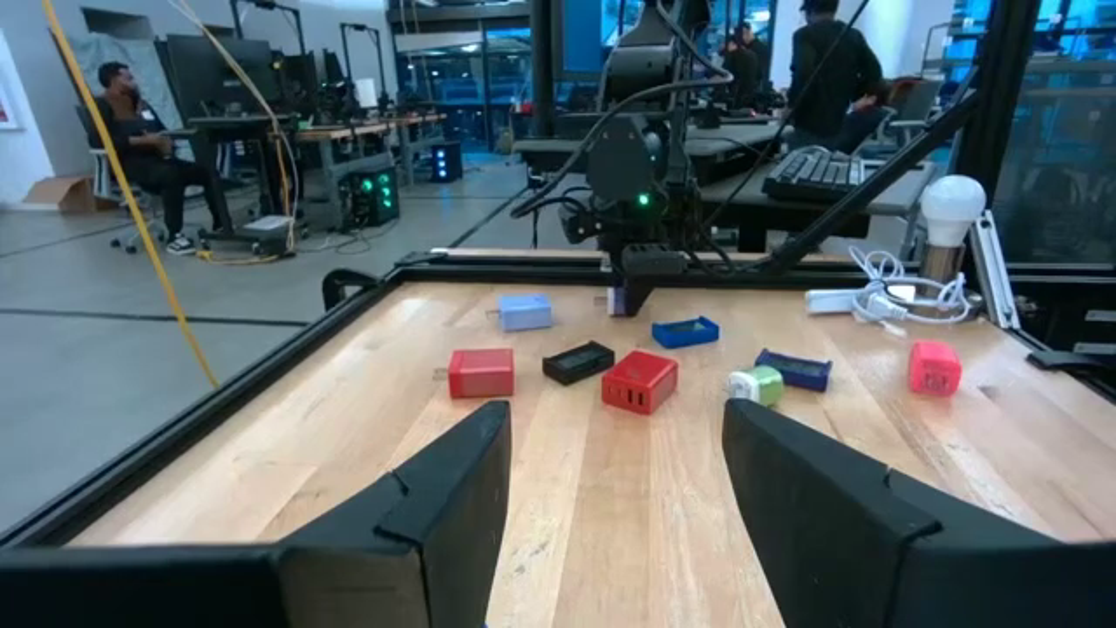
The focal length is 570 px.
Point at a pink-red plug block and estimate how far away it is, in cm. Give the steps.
Pixel: (935, 363)
Endpoints: (931, 392), (940, 342)
Apparent size = √((940 - 931)² + (392 - 342)²) = 51 px
True size ≈ 4.4 cm
Depth = focal length · true size / apparent size = 570 · 4.4 / 51 = 49.2 cm
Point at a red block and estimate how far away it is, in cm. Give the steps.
Pixel: (640, 381)
Endpoints: (606, 372), (672, 391)
Apparent size = √((672 - 606)² + (391 - 372)²) = 69 px
True size ≈ 5.7 cm
Depth = focal length · true size / apparent size = 570 · 5.7 / 69 = 47.1 cm
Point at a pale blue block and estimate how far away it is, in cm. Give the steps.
Pixel: (525, 307)
Endpoints: (499, 313), (550, 311)
Apparent size = √((550 - 499)² + (313 - 311)²) = 51 px
True size ≈ 5.6 cm
Depth = focal length · true size / apparent size = 570 · 5.6 / 51 = 62.6 cm
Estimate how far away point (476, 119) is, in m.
5.553
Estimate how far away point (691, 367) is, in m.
0.538
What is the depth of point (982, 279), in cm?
63.7
